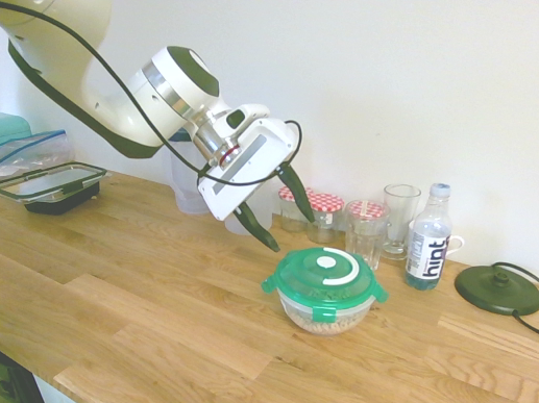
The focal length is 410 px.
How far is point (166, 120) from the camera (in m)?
0.583
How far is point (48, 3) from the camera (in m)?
0.343
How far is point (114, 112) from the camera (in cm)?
55.7
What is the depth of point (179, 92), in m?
0.564
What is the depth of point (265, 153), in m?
0.630
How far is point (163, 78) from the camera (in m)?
0.555
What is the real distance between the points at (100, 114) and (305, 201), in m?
0.310
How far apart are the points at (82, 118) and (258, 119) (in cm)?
23.8
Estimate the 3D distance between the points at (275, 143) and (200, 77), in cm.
13.9
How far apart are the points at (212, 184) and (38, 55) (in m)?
0.336
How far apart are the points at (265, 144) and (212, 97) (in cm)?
10.5
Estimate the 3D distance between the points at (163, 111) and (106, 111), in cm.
7.6
